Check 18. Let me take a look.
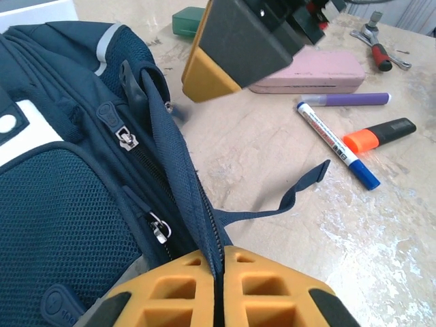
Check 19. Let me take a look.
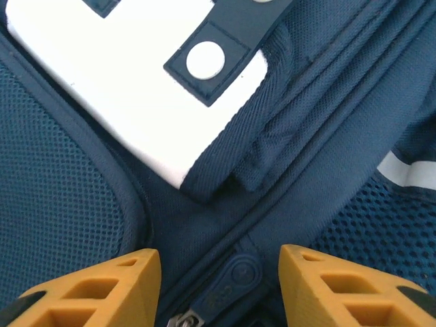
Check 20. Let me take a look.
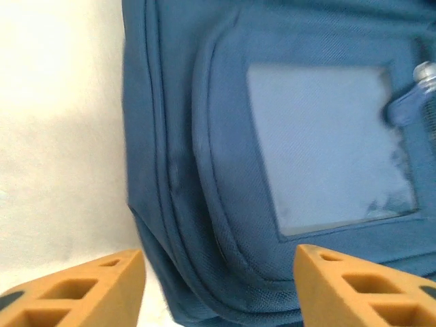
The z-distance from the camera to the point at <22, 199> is 6 inches.
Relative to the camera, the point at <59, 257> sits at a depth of 6 inches.
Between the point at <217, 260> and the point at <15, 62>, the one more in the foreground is the point at <217, 260>.
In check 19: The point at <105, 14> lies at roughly 4 inches from the camera.
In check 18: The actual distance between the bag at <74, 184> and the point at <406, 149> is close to 14 inches.
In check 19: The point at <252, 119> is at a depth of 3 inches.
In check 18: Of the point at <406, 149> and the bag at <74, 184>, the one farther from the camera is the point at <406, 149>.
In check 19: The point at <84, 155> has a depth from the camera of 4 inches.
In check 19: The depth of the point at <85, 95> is 4 inches.
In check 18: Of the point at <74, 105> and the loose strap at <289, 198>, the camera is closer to the point at <74, 105>.
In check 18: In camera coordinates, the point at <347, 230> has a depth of 10 inches.
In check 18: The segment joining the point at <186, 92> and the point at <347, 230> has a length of 8 inches.
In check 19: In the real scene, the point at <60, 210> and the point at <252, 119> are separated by 3 inches, point to point.
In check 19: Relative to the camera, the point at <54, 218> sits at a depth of 4 inches.
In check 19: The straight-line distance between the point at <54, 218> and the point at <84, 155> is 1 inch.
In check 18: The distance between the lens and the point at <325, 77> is 14 inches.
